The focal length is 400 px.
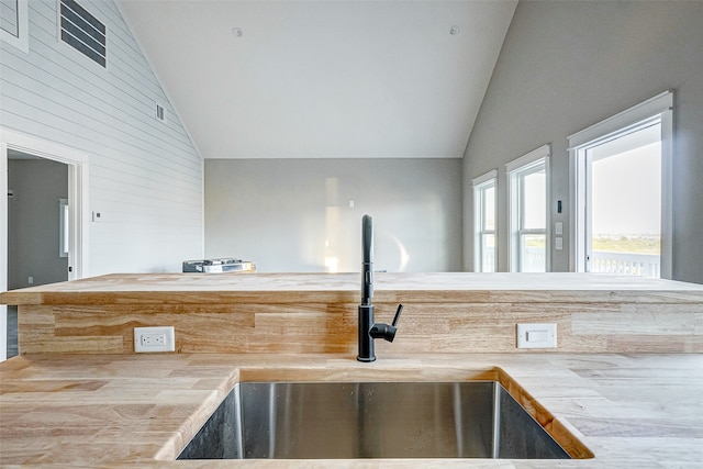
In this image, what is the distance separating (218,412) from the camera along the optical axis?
824 mm

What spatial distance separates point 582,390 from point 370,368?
17.3 inches

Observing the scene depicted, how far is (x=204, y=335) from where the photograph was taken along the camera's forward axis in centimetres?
102

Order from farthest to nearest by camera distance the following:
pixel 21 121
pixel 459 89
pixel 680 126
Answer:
pixel 459 89 > pixel 21 121 > pixel 680 126

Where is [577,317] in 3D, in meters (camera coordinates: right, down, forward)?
(0.58, 0.21, 1.01)

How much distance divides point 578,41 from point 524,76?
3.35 ft

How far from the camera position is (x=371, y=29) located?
4.68 meters

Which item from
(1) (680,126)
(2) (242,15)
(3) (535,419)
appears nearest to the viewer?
(3) (535,419)

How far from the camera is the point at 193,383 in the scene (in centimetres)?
83

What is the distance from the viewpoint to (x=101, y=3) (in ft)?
13.3

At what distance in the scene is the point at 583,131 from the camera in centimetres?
318

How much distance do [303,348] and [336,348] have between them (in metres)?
0.09

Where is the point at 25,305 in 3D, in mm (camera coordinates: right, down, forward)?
(-822, 180, 1002)

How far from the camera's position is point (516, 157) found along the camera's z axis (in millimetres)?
4527

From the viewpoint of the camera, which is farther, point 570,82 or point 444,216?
point 444,216

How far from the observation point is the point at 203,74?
5219 mm

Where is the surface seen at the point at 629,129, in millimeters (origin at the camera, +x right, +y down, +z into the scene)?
(1901, -720, 2709)

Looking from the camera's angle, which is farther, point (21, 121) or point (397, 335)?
point (21, 121)

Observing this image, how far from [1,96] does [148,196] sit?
7.29 feet

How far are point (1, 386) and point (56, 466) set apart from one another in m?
0.41

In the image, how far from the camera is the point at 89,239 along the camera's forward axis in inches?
150

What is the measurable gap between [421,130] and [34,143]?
15.9 ft

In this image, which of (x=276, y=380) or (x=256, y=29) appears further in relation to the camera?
(x=256, y=29)
